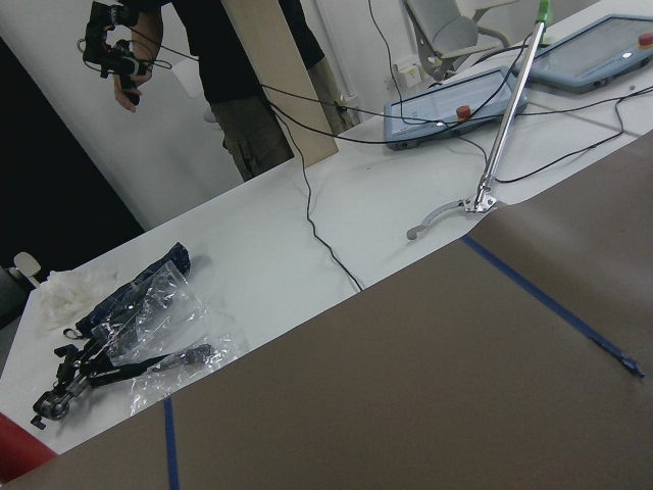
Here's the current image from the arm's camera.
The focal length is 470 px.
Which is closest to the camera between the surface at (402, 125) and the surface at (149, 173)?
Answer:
the surface at (402, 125)
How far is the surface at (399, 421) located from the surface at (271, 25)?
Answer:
32 inches
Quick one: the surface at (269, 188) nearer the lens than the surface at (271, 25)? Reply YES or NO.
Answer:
NO
